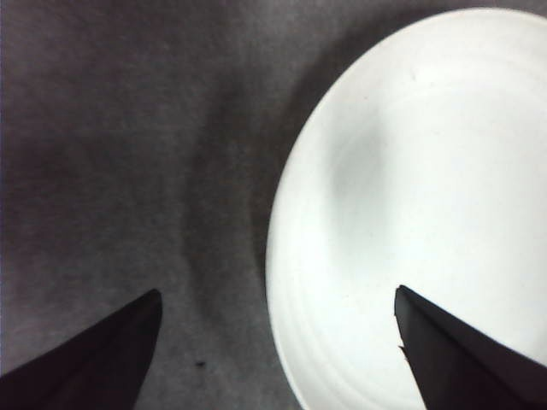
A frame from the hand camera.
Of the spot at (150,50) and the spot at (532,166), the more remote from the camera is the spot at (532,166).
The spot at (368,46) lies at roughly 174 mm from the camera.
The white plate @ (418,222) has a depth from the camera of 181 mm.
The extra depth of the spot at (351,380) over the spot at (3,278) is 31 mm.
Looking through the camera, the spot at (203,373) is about 163 mm away.
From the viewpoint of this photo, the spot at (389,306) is 179 mm away.
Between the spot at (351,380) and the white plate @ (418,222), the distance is 78 mm.
